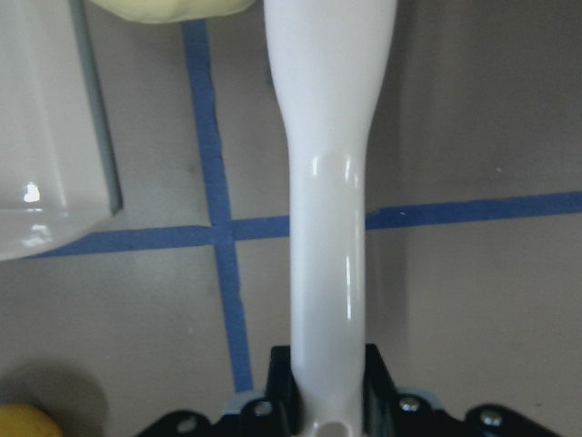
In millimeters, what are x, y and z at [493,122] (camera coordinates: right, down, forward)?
(83, -39, 178)

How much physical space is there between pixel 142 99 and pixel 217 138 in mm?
34

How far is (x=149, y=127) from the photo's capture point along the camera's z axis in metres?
0.176

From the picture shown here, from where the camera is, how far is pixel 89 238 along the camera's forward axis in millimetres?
190

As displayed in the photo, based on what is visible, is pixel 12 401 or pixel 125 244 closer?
pixel 125 244

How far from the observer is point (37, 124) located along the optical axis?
174mm

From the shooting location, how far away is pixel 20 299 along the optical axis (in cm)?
19.8

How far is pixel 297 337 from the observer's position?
12.8 centimetres

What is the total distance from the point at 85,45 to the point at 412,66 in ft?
0.431

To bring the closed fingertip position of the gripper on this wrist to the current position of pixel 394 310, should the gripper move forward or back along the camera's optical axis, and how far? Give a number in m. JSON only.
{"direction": "forward", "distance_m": 0.043}

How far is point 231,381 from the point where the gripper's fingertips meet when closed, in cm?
7.4

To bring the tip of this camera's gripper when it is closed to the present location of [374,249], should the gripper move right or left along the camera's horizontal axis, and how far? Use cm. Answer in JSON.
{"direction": "right", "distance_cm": 2.5}

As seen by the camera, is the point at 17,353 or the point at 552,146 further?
the point at 17,353

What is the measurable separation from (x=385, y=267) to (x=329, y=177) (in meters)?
0.088

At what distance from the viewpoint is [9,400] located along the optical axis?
8.44 inches

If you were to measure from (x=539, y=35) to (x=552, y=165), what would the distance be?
0.054 m

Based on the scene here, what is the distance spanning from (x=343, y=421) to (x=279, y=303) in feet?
0.261

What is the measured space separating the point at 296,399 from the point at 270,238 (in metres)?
0.078

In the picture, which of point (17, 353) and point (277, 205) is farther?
point (17, 353)

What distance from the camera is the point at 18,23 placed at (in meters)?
0.162

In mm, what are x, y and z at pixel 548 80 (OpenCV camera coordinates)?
(104, -56, 173)

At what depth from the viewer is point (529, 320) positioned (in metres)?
0.206

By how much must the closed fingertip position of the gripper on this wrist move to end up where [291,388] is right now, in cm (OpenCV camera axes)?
(-1.2, -0.7, -3.0)

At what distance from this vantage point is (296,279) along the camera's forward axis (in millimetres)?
128

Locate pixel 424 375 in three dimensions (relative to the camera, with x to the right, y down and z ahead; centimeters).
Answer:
(6.5, 8.1, 21.4)
